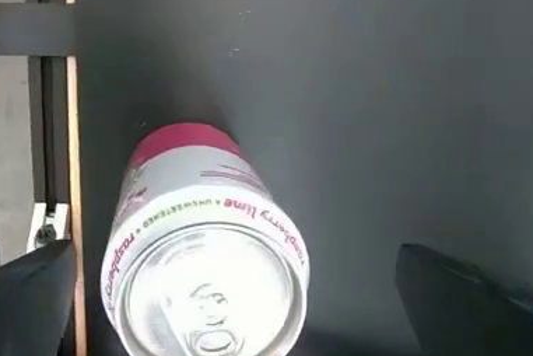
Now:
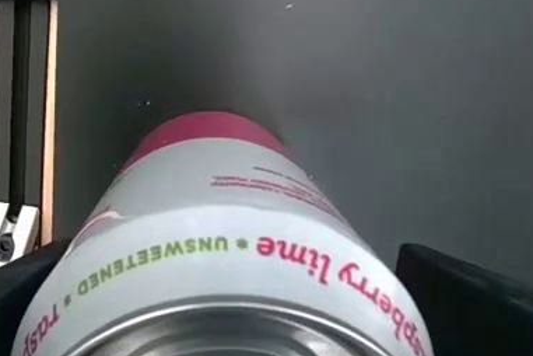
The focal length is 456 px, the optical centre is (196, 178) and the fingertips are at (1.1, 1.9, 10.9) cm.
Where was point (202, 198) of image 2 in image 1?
[196, 182]
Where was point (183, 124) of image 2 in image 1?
[169, 133]
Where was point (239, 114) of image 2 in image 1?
[207, 121]
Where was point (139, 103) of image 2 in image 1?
[137, 123]
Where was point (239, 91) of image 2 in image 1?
[206, 106]
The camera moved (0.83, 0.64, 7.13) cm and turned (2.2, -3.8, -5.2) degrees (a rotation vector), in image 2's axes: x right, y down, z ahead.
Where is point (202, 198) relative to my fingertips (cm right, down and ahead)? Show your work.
Match in image 1: (196, 182)
Lens distortion: small
Corrected for the turn = (196, 182) rotated by (-2.2, 3.8, 5.2) degrees = (225, 201)
Disparity in x = 225 - 202 = 23 px
Pixels from centre = 225 - 196 = 29 px
Depth = (focal length * move right - pixels from centre * move ahead) / disparity = (456 * 0.83 - 29 * 7.13) / 23 = (378.48 - 206.77) / 23 = 171.71 / 23 = 7.5 cm
Right of the camera = (x - centre x) * depth / focal length = (202 - 196) * 7.5 / 456 = 0.1 cm
Down from the camera = (y - centre y) * depth / focal length = (198 - 178) * 7.5 / 456 = 0.3 cm
Offset = (right, down, depth) - fingertips = (0.1, 0.3, 7.5) - (1.1, 1.9, 10.9) = (-1.0, -1.6, -3.4) cm
Between the fingers? no
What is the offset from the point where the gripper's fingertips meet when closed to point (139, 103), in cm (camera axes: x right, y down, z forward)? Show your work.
Match in image 1: (137, 123)
Lens distortion: small
Corrected for the turn = (137, 123) rotated by (-2.2, 3.8, 5.2) degrees = (172, 137)
Disparity in y = 137 - 103 = 34 px
Pixels from centre = 137 - 178 = -41 px
Depth = (focal length * move down - pixels from centre * move ahead) / disparity = (456 * 0.64 - (-41) * 7.13) / 34 = (291.84 - (-292.33)) / 34 = 584.17 / 34 = 17.2 cm
Right of the camera = (x - centre x) * depth / focal length = (139 - 196) * 17.2 / 456 = -2.1 cm
Down from the camera = (y - centre y) * depth / focal length = (103 - 178) * 17.2 / 456 = -2.8 cm
Offset = (right, down, depth) - fingertips = (-2.1, -2.8, 17.2) - (1.1, 1.9, 10.9) = (-3.2, -4.7, 6.3) cm
Between the fingers? no
